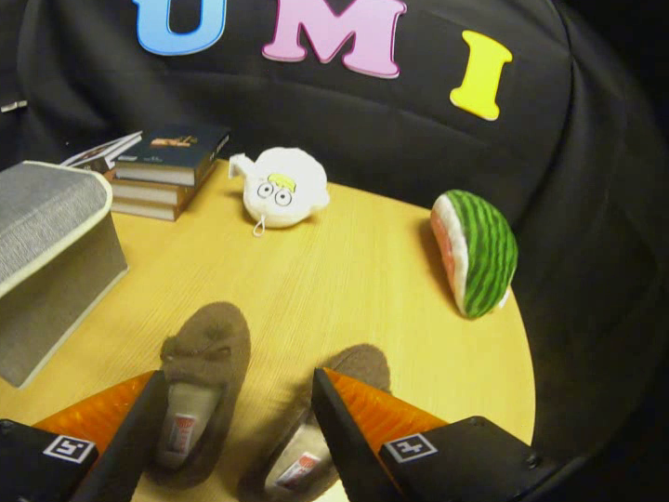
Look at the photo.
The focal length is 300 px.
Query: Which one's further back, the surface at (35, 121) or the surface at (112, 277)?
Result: surface at (35, 121)
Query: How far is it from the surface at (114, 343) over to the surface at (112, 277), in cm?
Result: 11.8
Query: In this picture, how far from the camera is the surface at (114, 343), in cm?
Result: 27.2
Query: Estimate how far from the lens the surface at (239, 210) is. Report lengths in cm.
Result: 56.1
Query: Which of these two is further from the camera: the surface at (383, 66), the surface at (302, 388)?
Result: surface at (383, 66)
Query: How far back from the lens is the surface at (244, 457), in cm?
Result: 22.1
